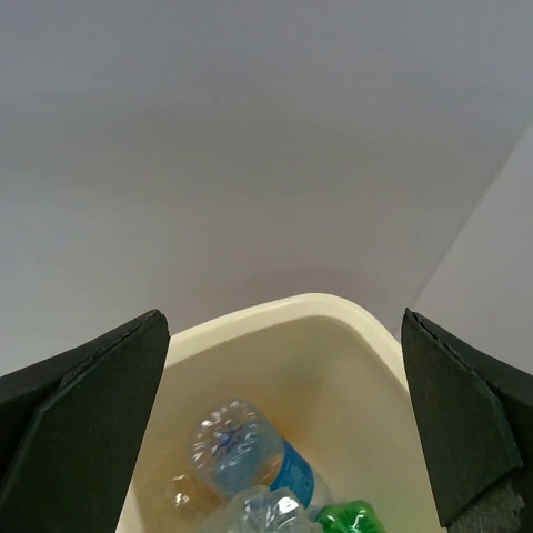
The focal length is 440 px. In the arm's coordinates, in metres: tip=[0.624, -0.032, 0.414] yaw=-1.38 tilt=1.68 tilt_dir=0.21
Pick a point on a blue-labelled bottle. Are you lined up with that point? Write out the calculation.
Blue-labelled bottle: at (248, 450)
Where the gripper would land if lowered vertically: (234, 505)
Gap right in the image ≈ 0.006 m
Gap up in the image ≈ 0.042 m
Image right, in the arm's axes = (cos(yaw), sin(yaw)) = (cos(-1.38), sin(-1.38)) = (0.190, -0.982)
Image up, in the arm's axes = (-sin(yaw), cos(yaw)) = (0.982, 0.190)
Move = gap right · image right + gap up · image up = 0.006 · (0.190, -0.982) + 0.042 · (0.982, 0.190) = (0.042, 0.002) m
Target = tip + move = (0.624, -0.032) + (0.042, 0.002) = (0.666, -0.030) m
Length of the move = √(0.042² + 0.002²) = 0.042 m
Lined up (within 0.02 m)? 0.042 ≥ 0.02, so no
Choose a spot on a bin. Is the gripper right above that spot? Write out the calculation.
Bin: at (279, 308)
Where the gripper would land if lowered vertically: (234, 505)
Gap right in the image ≈ 0.013 m
Gap up in the image ≈ 0.111 m
Image right, in the arm's axes = (cos(yaw), sin(yaw)) = (cos(-1.38), sin(-1.38)) = (0.190, -0.982)
Image up, in the arm's axes = (-sin(yaw), cos(yaw)) = (0.982, 0.190)
Move = gap right · image right + gap up · image up = 0.013 · (0.190, -0.982) + 0.111 · (0.982, 0.190) = (0.111, 0.008) m
Target = tip + move = (0.624, -0.032) + (0.111, 0.008) = (0.735, -0.024) m
Length of the move = √(0.111² + 0.008²) = 0.111 m
Lined up (within 0.02 m)? 0.111 ≥ 0.02, so no
